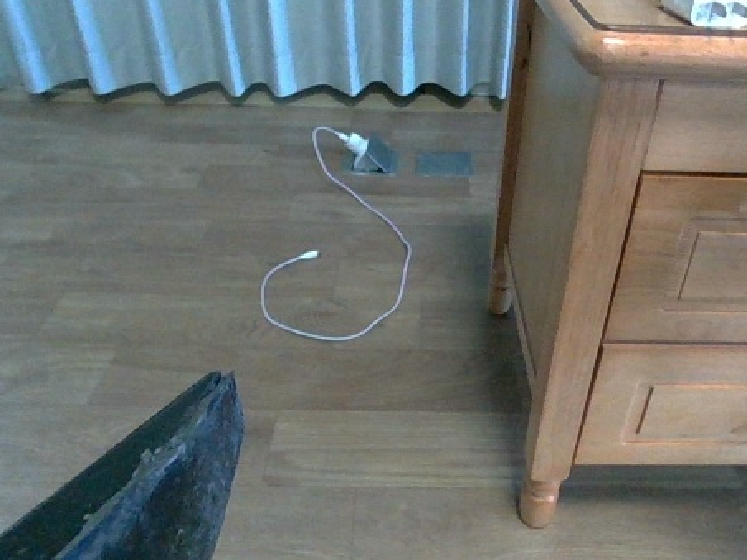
sideways alignment to the drawer located at (731, 258) (centimetres; positive means right): 20.8
the drawer located at (731, 258) along-axis distance ahead of gripper (centimetres): 34.2
